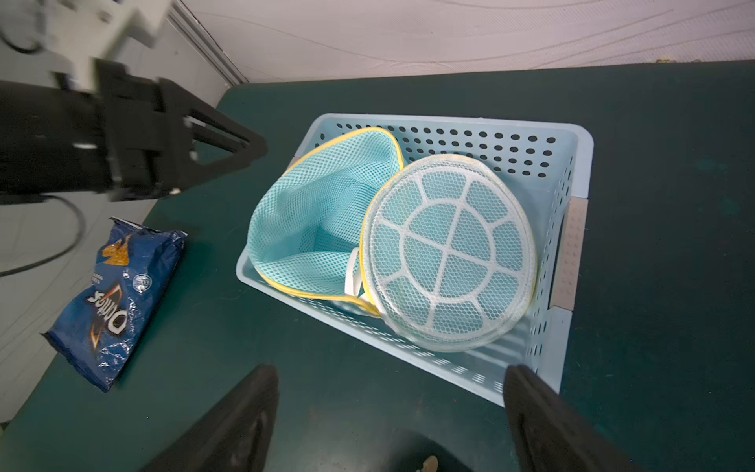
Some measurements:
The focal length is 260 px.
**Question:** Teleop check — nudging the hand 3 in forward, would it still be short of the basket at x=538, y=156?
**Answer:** yes

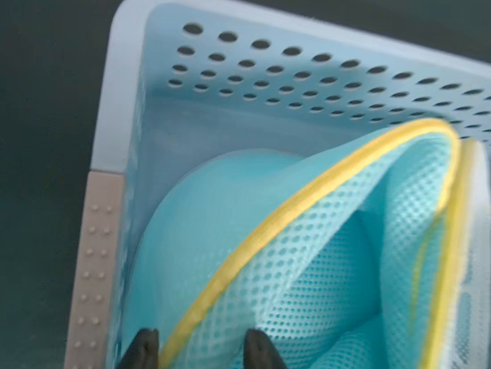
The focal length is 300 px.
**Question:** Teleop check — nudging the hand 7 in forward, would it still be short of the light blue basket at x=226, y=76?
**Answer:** no

